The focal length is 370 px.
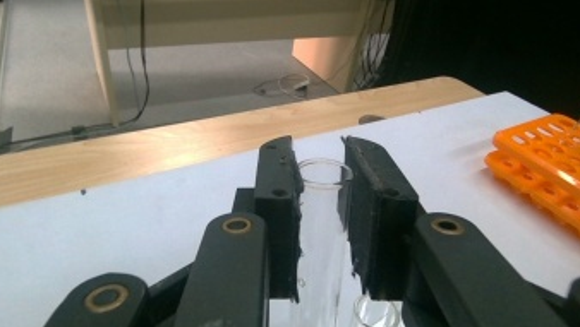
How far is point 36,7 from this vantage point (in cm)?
256.5

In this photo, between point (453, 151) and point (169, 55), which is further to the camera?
point (169, 55)

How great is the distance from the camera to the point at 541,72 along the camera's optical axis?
1084 millimetres

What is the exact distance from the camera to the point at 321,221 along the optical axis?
8.9 centimetres

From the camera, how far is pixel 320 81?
6.808 feet

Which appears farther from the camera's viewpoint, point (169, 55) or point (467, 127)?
point (169, 55)

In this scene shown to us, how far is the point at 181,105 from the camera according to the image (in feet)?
5.551

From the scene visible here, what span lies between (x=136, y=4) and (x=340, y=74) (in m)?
1.030

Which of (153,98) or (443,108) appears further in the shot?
(153,98)

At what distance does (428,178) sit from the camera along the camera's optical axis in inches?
14.80

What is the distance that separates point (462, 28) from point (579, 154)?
3.616ft

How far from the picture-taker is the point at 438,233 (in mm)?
72

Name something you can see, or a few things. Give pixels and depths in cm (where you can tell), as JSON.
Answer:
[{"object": "orange rack", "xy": [577, 190], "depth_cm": 31.9}, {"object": "clear glass test tube", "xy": [321, 242]}]

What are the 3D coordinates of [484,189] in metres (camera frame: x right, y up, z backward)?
(0.194, -0.026, -0.375)

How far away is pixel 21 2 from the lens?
261.1 cm

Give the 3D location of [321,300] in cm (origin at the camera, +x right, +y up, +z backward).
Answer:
(0.8, -3.5, -9.6)

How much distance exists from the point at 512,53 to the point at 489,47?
0.085 metres

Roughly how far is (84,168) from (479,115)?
480mm
